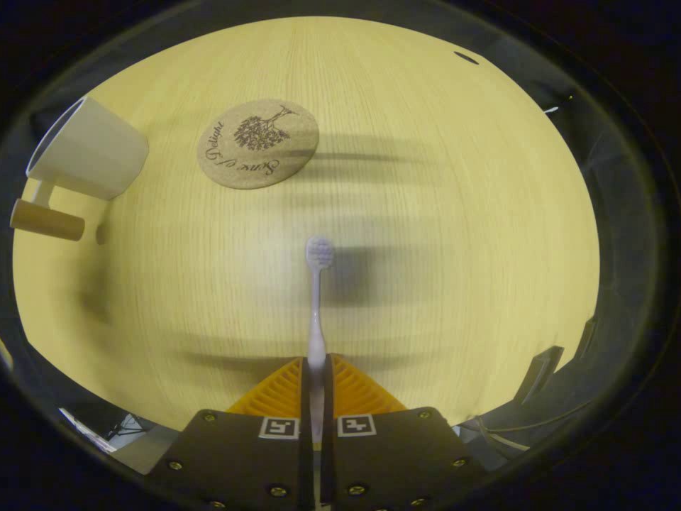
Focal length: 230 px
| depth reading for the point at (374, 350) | 15.9cm. |
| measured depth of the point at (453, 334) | 16.6cm. |
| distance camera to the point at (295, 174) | 16.5cm. |
